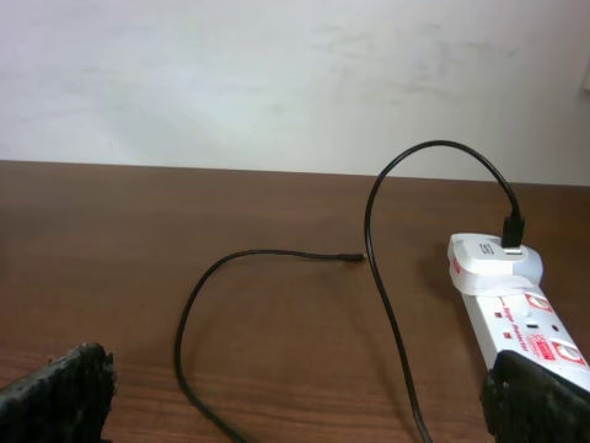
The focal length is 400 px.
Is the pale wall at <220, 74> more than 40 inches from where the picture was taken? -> no
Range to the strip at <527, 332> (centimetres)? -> 29.6
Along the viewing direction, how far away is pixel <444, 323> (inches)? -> 13.5
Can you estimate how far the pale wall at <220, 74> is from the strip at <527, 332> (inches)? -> 19.0
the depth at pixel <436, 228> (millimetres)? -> 479
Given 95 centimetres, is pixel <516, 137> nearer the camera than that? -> yes
